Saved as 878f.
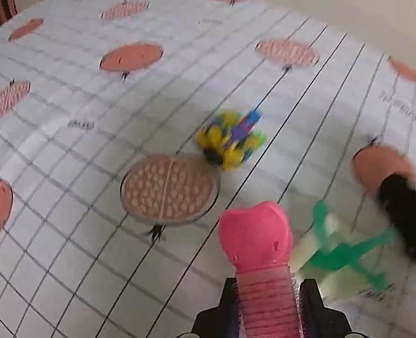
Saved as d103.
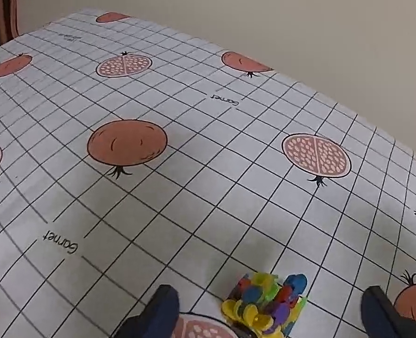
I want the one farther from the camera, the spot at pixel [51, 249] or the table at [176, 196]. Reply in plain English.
The table at [176, 196] is further.
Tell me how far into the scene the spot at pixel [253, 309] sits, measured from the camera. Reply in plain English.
Somewhere near 12.5 cm.
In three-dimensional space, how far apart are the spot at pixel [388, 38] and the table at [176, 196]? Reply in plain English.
Close to 32.2 cm.
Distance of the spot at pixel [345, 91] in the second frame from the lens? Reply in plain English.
Around 33.5 cm.
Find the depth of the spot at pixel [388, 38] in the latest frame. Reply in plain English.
The depth is 28.7 cm.
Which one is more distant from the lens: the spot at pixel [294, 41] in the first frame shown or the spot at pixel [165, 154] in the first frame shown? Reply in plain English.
The farther one is the spot at pixel [294, 41] in the first frame shown.
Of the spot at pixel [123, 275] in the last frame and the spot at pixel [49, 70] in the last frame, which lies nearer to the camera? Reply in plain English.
That would be the spot at pixel [123, 275] in the last frame.
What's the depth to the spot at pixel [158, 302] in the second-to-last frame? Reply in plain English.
16.3 cm from the camera.
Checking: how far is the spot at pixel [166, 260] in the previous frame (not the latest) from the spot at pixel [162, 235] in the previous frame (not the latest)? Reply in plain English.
Close to 1.7 cm.
